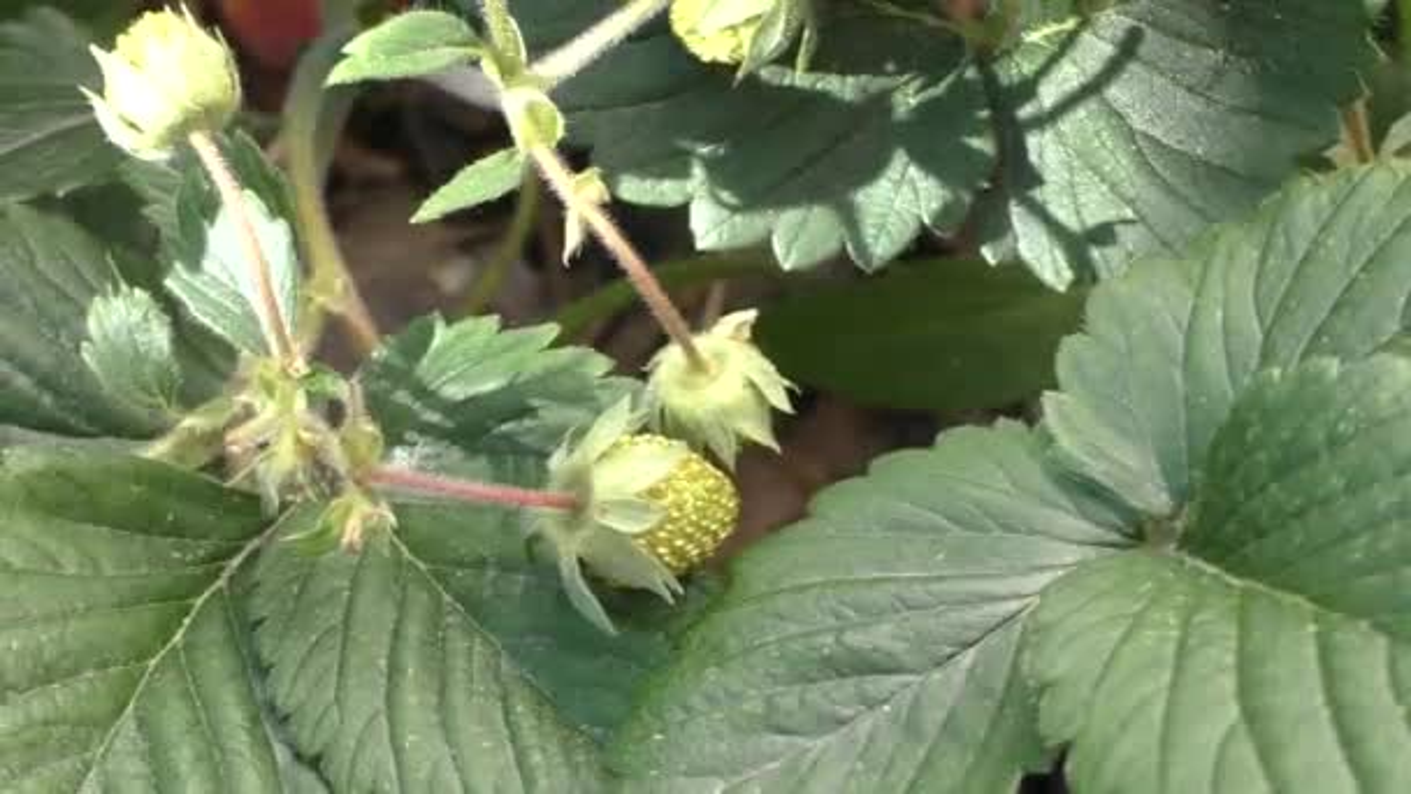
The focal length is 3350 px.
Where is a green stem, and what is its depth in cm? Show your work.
Pixel: (309, 203)
Edges: (314, 45), (365, 354)
Apparent size = √((365 - 314)² + (354 - 45)²) = 313 px
Actual size ≈ 3.6 cm
Depth = focal length · actual size / apparent size = 3350 · 3.6 / 313 = 38.5 cm
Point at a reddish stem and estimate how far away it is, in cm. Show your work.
Pixel: (472, 491)
Edges: (367, 477), (576, 504)
Apparent size = √((576 - 367)² + (504 - 477)²) = 211 px
Actual size ≈ 1.9 cm
Depth = focal length · actual size / apparent size = 3350 · 1.9 / 211 = 30.2 cm
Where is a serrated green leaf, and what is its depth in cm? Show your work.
Pixel: (488, 616)
Edges: (261, 597), (669, 648)
Apparent size = √((669 - 261)² + (648 - 597)²) = 411 px
Actual size ≈ 3.9 cm
Depth = focal length · actual size / apparent size = 3350 · 3.9 / 411 = 31.8 cm
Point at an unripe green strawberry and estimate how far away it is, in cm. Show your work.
Pixel: (632, 511)
Edges: (565, 590), (690, 451)
Apparent size = √((690 - 565)² + (590 - 451)²) = 187 px
Actual size ≈ 1.7 cm
Depth = focal length · actual size / apparent size = 3350 · 1.7 / 187 = 30.5 cm
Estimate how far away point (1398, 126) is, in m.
0.357
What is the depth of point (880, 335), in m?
0.402
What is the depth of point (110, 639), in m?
0.312
